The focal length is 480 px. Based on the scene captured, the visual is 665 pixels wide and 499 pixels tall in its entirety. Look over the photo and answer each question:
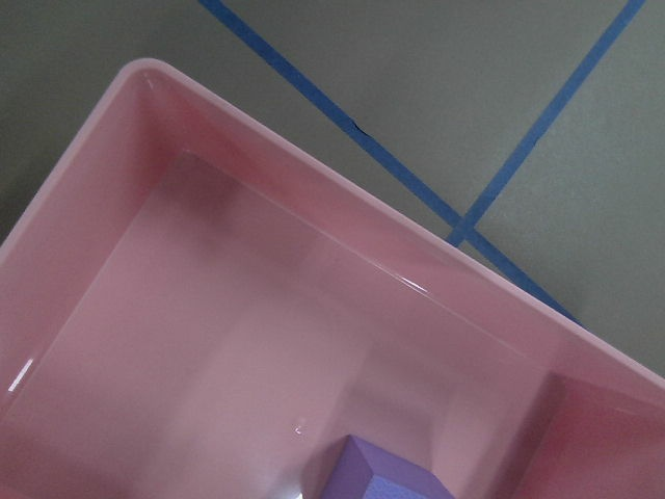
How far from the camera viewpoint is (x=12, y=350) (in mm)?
246

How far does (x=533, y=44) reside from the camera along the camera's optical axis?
340mm

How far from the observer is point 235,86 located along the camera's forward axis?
30.9 centimetres

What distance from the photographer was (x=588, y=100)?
0.34m

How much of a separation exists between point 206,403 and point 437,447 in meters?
0.15

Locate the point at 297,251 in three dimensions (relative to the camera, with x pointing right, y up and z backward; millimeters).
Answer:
(-22, 0, -307)

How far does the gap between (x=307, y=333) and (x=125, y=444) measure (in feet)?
0.41

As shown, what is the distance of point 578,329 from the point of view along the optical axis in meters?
0.23

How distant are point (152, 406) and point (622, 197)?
0.35 m

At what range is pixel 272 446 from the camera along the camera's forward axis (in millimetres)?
299

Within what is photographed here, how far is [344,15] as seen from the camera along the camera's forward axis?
322 millimetres

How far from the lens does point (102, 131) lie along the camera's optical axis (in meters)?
0.21

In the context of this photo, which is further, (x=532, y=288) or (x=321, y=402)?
(x=532, y=288)

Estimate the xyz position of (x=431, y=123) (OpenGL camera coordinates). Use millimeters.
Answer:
(67, 87, -327)

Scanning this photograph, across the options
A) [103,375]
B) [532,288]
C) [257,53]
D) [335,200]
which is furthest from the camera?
[532,288]

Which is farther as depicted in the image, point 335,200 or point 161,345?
point 161,345

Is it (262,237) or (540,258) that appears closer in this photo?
(262,237)

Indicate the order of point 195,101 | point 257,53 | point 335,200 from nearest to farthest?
1. point 195,101
2. point 335,200
3. point 257,53

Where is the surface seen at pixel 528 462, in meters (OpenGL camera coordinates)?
(0.132, -0.142, -0.324)

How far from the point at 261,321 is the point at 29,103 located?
19.3 cm

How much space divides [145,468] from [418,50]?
0.32m

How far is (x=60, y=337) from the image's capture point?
0.929 feet

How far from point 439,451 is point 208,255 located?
195mm
